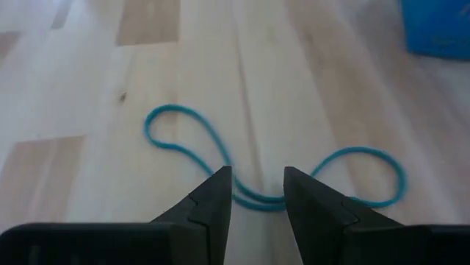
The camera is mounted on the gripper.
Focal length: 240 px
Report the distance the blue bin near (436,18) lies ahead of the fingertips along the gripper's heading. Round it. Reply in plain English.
In the gripper's forward direction, the gap from the tips to the blue bin measures 2 inches.
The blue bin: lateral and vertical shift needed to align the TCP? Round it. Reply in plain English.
The lateral and vertical move bringing the gripper in line with the blue bin is 4 inches to the right and 3 inches up.
